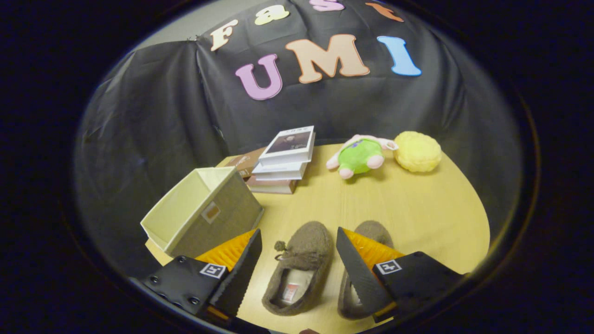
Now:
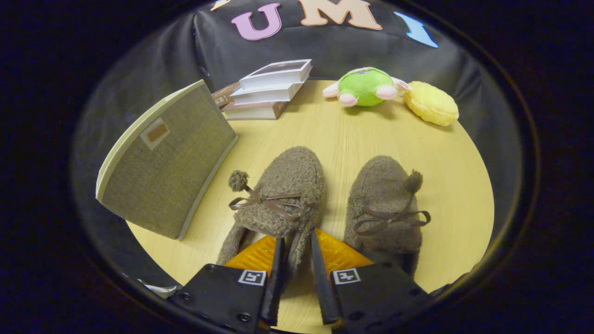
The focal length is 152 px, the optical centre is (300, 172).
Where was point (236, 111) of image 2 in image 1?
[259, 185]
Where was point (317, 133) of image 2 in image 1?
[325, 204]
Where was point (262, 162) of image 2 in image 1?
[287, 230]
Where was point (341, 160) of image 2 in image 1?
[344, 224]
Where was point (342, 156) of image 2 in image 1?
[345, 221]
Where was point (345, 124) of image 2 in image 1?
[345, 194]
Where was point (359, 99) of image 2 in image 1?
[354, 170]
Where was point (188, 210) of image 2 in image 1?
hidden
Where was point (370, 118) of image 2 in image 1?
[364, 184]
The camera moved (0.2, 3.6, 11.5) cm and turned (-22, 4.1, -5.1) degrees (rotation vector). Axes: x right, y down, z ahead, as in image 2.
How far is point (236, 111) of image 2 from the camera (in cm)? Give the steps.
In image 1: (259, 185)
Lens distortion: too large to triangulate
Estimated depth: about 34.1 cm
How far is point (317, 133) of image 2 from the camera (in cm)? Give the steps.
In image 1: (325, 204)
Lens distortion: too large to triangulate
Estimated depth: about 30.0 cm
